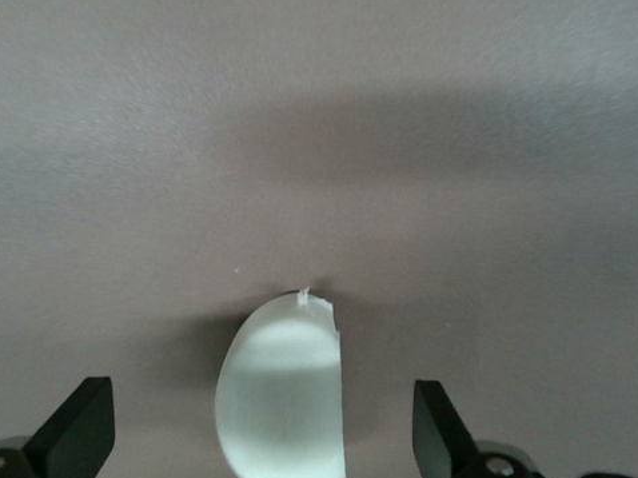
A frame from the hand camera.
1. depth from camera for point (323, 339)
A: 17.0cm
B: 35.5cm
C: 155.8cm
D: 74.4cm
A
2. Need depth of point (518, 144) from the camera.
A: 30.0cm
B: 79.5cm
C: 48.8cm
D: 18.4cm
D
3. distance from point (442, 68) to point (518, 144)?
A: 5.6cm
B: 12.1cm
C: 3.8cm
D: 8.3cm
C
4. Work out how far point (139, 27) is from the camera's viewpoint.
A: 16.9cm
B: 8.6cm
A
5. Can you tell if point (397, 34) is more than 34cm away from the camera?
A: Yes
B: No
B
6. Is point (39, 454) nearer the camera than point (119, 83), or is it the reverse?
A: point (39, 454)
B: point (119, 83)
A
